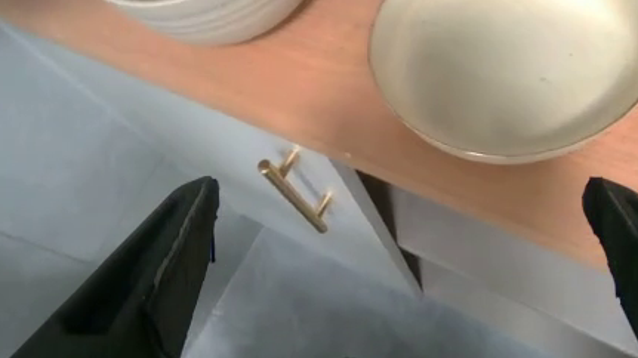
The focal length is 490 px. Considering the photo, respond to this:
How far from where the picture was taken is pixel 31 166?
0.593 meters

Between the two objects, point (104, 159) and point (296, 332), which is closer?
point (104, 159)

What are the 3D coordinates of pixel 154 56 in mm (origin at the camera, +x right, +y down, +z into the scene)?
(-102, -76, 320)

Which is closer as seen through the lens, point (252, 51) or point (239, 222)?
point (252, 51)

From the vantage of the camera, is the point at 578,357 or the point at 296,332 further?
the point at 296,332

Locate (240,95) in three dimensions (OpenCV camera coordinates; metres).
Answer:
(-0.044, -0.048, 0.287)

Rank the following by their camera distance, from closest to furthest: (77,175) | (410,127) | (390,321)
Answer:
(410,127) → (77,175) → (390,321)

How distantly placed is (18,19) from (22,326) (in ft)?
1.678

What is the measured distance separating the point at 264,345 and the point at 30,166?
1.996ft

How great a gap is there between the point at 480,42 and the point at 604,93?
70 mm

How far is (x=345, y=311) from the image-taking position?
997 millimetres

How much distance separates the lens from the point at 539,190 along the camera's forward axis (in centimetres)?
21.6

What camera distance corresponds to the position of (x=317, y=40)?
292 millimetres

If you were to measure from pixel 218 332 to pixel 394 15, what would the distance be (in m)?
0.950

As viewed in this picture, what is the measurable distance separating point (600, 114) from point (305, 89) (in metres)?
0.153

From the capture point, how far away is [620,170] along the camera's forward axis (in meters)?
0.211

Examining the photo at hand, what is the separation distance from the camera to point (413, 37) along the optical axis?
273mm

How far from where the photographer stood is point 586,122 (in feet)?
0.732

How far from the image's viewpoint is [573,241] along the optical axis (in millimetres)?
202

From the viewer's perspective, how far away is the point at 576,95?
0.234 meters

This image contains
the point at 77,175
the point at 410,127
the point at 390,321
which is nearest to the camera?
the point at 410,127

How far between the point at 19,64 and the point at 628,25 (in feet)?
1.819

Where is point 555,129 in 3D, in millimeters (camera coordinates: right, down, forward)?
(115, -24, 228)
